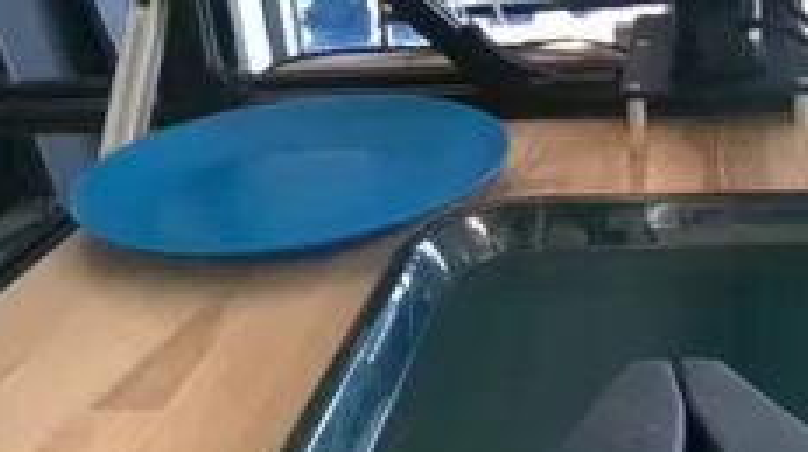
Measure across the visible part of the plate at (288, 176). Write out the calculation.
Physical size ≈ 24.0 cm
Edges: (71, 211), (503, 145)
Size in pixels = √((503 - 71)² + (211 - 145)²) = 437 px
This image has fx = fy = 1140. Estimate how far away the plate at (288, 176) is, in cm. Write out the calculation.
Distance from the camera = focal length × physical size / size in pixels = 1140 × 24.0 / 437 = 62.6 cm
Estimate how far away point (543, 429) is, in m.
0.416
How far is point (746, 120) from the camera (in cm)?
72.9
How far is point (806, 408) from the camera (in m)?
0.421
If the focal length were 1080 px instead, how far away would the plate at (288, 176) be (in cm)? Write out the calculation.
Distance from the camera = focal length × physical size / size in pixels = 1080 × 24.0 / 437 = 59.3 cm
